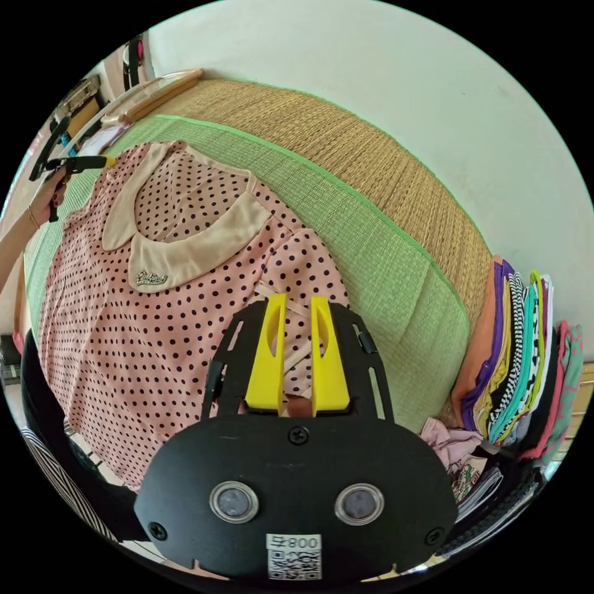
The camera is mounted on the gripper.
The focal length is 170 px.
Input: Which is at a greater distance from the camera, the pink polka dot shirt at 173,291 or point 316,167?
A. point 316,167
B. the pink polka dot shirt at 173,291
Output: A
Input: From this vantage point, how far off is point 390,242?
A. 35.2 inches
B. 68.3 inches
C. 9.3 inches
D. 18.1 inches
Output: C
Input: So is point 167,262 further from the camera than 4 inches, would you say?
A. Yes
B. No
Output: A
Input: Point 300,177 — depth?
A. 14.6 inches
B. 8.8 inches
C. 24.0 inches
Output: B
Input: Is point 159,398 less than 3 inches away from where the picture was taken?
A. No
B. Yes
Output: A
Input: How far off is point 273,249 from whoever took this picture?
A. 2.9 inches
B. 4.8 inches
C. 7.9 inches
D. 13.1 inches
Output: C
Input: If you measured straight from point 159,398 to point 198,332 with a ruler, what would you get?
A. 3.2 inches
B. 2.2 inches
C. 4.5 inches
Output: C
